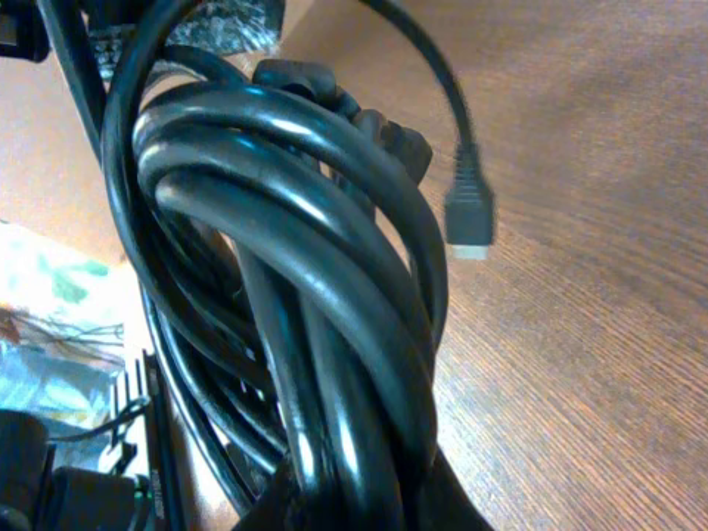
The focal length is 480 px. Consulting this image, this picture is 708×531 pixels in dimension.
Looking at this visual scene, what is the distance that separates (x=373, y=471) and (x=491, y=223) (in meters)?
0.255

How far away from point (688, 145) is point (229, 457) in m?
0.254

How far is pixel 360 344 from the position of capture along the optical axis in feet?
0.225

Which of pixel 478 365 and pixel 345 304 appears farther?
pixel 478 365

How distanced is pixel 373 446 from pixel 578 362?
188 mm

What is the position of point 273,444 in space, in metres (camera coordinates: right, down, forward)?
(-0.018, 0.041, 0.111)

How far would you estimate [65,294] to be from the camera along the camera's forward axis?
2.393 meters

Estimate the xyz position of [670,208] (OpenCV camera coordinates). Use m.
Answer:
(0.155, -0.028, 0.225)

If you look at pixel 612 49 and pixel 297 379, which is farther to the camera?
pixel 612 49

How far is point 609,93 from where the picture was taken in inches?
11.09

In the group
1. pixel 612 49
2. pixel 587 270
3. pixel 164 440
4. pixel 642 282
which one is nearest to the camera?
pixel 642 282

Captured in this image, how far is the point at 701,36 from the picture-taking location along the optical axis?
0.842 feet

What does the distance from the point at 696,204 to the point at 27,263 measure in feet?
8.564

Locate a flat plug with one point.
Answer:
(468,221)

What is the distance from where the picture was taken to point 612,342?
0.706 feet

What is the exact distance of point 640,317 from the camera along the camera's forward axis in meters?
0.211

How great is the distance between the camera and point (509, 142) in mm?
323

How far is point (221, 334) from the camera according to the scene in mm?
114
